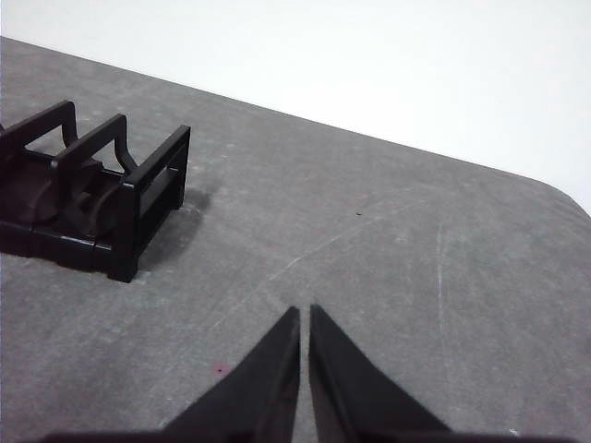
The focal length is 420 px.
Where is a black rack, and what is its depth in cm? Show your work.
Position in the image: (75, 212)
Edges: (69, 266), (99, 125)
Apparent size = √((99 − 69)² + (266 − 125)²) = 144 px
Real size ≈ 10.7 cm
Depth = focal length × real size ÷ apparent size = 420 × 10.7 ÷ 144 = 31.2 cm
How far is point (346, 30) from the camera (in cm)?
63.9
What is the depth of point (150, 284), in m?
0.30
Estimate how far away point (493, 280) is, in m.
0.42
